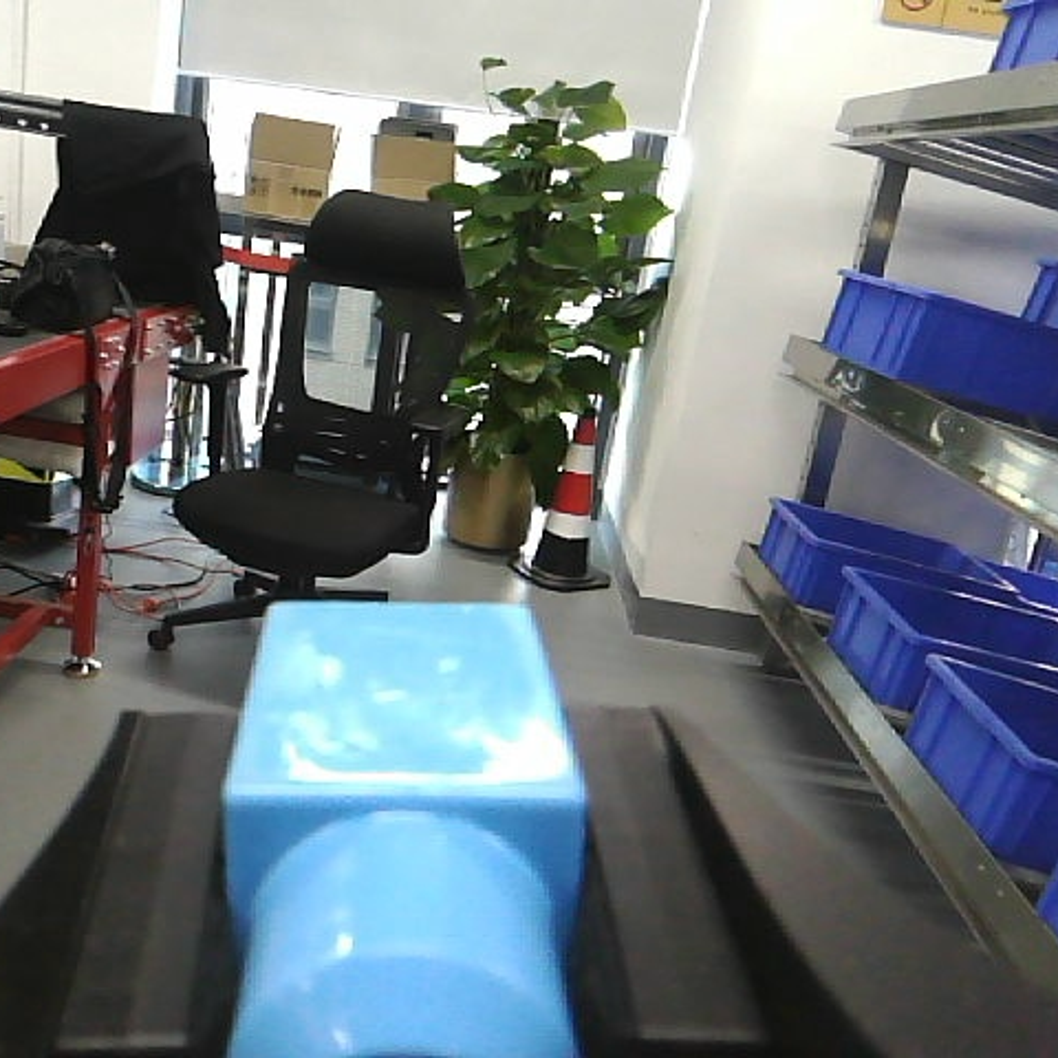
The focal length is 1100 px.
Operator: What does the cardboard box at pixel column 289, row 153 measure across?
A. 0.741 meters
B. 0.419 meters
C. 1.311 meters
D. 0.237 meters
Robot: D. 0.237 meters
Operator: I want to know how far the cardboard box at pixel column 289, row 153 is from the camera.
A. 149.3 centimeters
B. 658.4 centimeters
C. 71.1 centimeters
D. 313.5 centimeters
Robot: D. 313.5 centimeters
